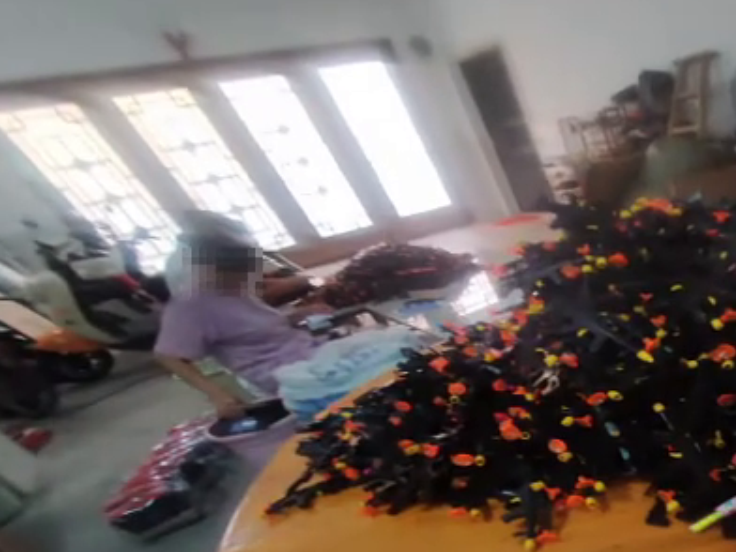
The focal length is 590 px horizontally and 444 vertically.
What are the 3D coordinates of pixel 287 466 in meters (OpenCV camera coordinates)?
(-0.113, 0.303, 0.785)

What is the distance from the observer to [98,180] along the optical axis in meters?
7.500

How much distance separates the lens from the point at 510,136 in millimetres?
8444

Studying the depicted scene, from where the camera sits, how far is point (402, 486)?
565 mm

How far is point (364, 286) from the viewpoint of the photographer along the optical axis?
3113mm

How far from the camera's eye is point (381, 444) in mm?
658

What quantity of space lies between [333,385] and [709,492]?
1.577 metres

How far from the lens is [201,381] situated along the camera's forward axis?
264.9 centimetres

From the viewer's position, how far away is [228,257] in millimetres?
2413

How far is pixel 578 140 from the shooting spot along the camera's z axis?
22.537ft

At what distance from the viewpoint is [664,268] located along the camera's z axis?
1.636 feet

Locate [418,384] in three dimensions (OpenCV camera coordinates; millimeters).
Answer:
(43, 159, 729)

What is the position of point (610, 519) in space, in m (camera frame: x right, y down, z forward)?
(0.174, 0.251, 0.416)
